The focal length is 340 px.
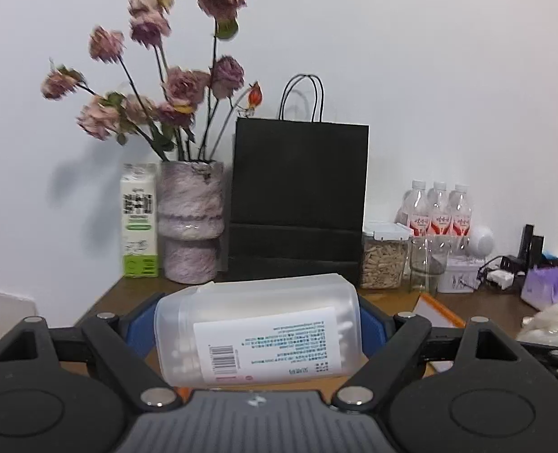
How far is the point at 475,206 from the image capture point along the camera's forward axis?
77.0 centimetres

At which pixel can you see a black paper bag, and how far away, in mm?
[299,193], 631 mm

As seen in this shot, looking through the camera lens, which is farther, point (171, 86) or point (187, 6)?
point (187, 6)

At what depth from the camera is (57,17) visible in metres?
0.61

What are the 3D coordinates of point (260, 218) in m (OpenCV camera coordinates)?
(-0.035, -0.016, 0.636)

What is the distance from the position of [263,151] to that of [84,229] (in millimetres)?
489

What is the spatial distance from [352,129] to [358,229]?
0.19m

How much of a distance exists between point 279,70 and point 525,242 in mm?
825

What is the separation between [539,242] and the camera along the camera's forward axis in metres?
0.74

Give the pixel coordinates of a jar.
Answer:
(382, 256)

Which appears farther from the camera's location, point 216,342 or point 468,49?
point 468,49

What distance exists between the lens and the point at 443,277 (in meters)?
0.66

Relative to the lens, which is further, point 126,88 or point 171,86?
point 126,88

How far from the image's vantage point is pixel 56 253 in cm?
74.2

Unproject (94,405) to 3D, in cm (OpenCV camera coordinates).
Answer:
(-3.4, 3.5, 5.1)

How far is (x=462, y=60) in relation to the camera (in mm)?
688

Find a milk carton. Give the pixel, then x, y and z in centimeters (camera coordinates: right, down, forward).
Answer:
[139,225], at (-28.0, -0.1, 63.8)

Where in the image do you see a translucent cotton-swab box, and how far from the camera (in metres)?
(258, 331), 0.113 metres

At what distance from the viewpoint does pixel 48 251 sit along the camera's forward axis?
0.74 meters

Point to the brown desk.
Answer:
(486, 310)

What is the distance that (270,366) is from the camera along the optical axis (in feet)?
0.36

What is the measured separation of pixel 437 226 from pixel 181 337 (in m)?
0.73
